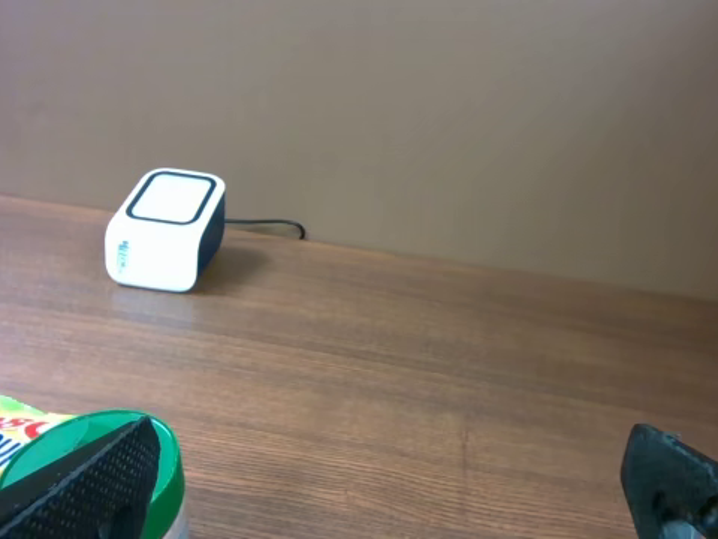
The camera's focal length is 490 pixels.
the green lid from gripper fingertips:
17.8 cm
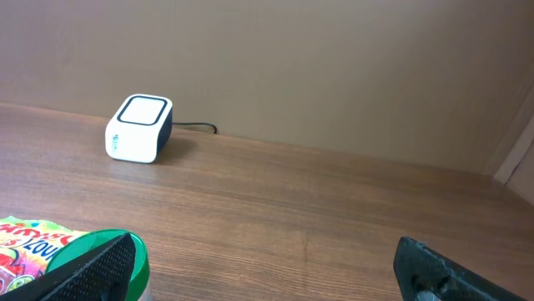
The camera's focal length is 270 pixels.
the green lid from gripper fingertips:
17.8 cm
